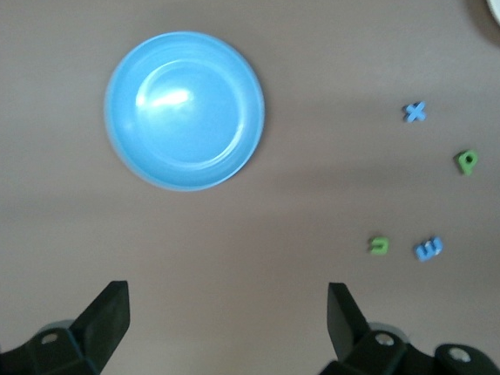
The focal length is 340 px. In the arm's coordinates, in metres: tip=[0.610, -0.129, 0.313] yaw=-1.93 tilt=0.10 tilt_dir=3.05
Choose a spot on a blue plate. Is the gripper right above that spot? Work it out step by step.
Blue plate: pixel (185, 100)
Where the gripper would land: (235, 177)
Error right in the image: about -0.063 m
Error up in the image: about 0.107 m
Image right, in the arm's axes = (cos(yaw), sin(yaw)) = (cos(-1.93), sin(-1.93)) = (-0.352, -0.936)
Image up, in the arm's axes = (-sin(yaw), cos(yaw)) = (0.936, -0.352)
Move = error right * image right + error up * image up = -0.063 * (-0.352, -0.936) + 0.107 * (0.936, -0.352) = (0.122, 0.021) m
New position = tip + move = (0.610, -0.129) + (0.122, 0.021) = (0.732, -0.108) m
Distance to move = sqrt(0.122^2 + 0.021^2) = 0.124 m
Lined up (within 0.02 m)? 0.124 >= 0.02, so no
